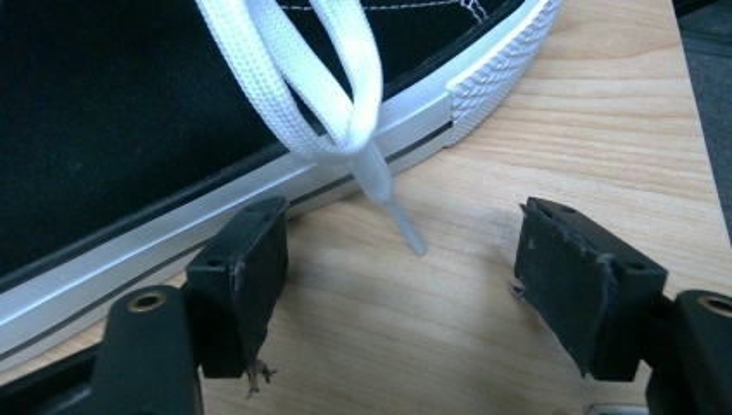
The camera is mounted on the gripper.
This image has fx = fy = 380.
### What's the depth to the point at (520,66) in mm?
125

### How far does the point at (228,153) lie from the point of view of this shot in mm?
96

### Is the point at (511,363) more distant from the camera than 200mm? Return a boolean.
False

